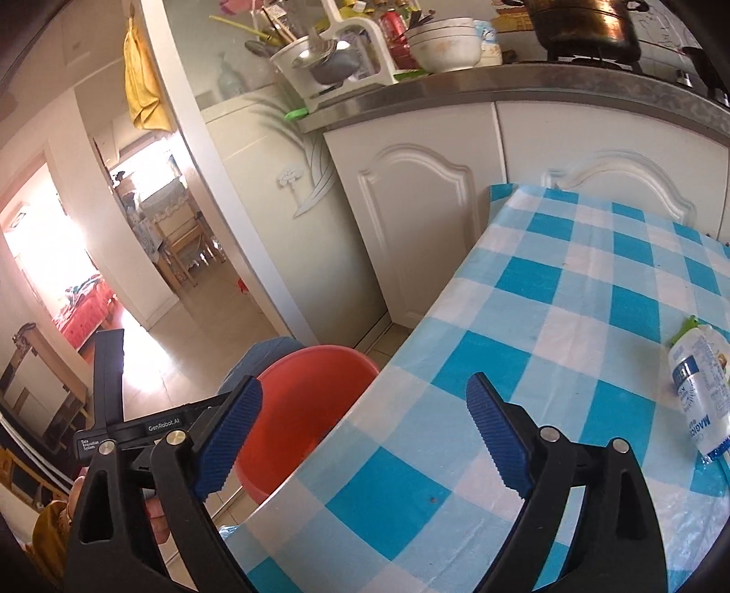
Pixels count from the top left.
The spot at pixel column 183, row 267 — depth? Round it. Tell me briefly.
Around 86 inches.
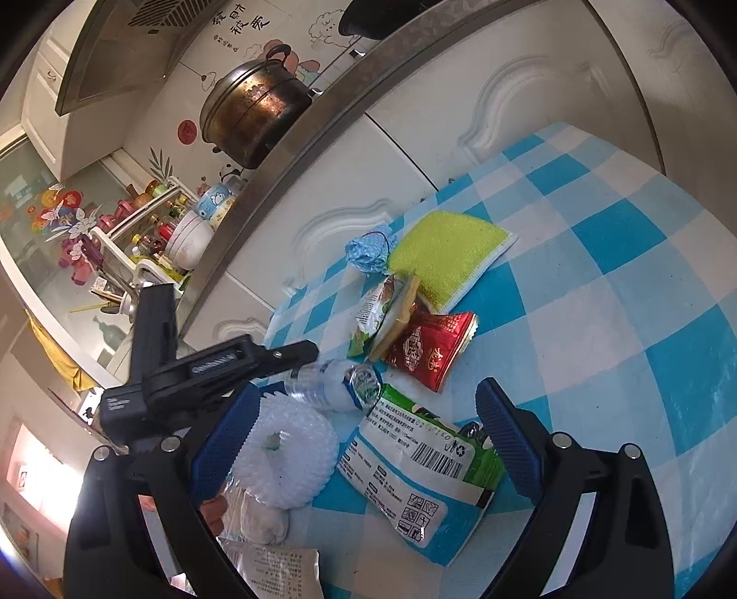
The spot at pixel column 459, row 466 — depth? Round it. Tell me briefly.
Around 4 inches.
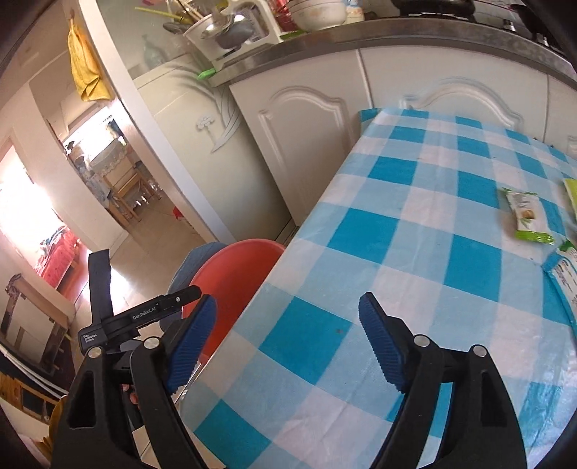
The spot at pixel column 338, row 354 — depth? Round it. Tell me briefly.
Around 6 inches.
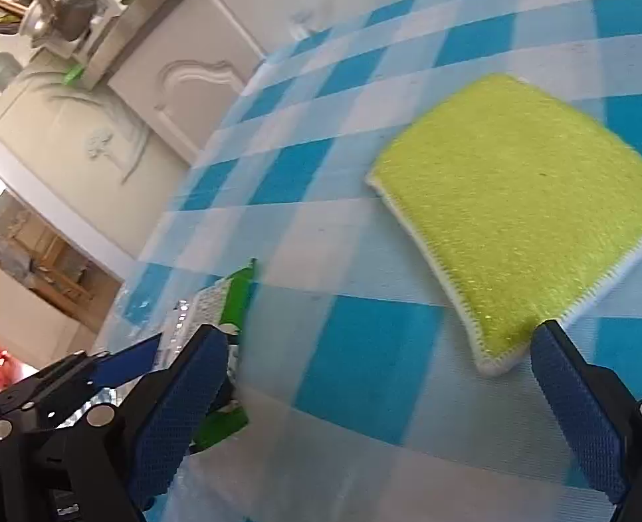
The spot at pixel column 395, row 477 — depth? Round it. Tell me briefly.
Around 5 inches.
